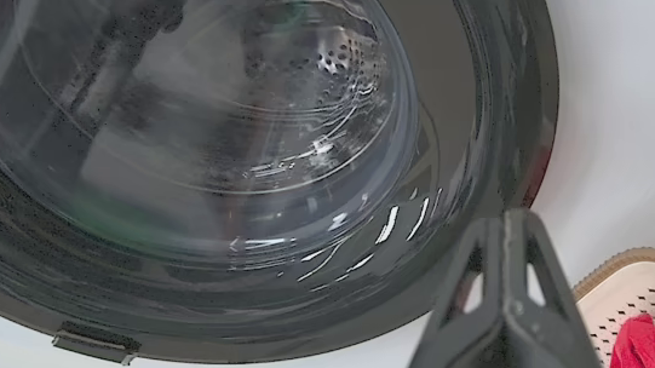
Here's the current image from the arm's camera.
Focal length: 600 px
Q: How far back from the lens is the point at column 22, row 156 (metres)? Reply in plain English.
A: The point at column 22, row 156 appears at a camera distance of 0.515 metres.
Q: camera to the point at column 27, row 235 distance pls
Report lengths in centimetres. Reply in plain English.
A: Measured from the camera, the point at column 27, row 235 is 54.4 centimetres away.
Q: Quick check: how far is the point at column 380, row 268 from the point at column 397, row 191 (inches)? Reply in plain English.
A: The point at column 380, row 268 and the point at column 397, row 191 are 2.6 inches apart.
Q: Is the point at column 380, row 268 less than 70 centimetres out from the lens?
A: yes
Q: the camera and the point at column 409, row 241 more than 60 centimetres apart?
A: no
